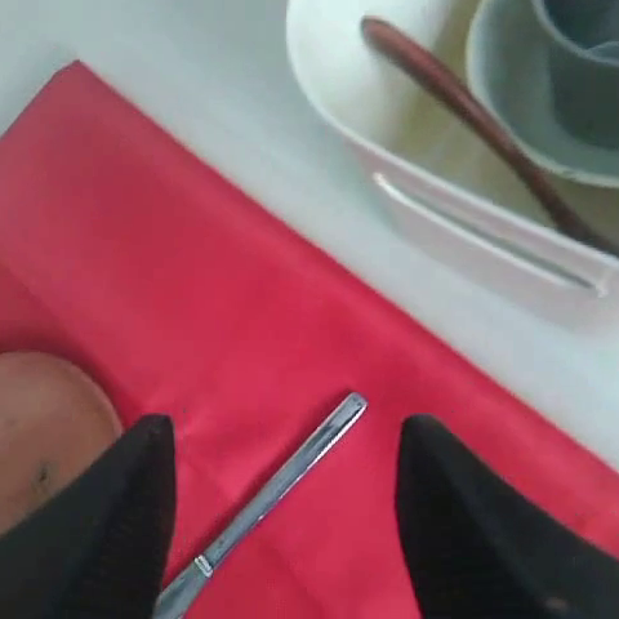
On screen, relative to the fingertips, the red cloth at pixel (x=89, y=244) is higher.
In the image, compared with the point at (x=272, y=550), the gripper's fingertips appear higher.
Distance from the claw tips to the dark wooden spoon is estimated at 17.5 cm.
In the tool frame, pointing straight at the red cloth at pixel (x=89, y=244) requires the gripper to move down.
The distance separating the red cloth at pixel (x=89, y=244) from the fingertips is 28.3 cm.
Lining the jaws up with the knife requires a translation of 4.8 cm left and 16.7 cm down.
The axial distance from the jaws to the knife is 13.1 cm.
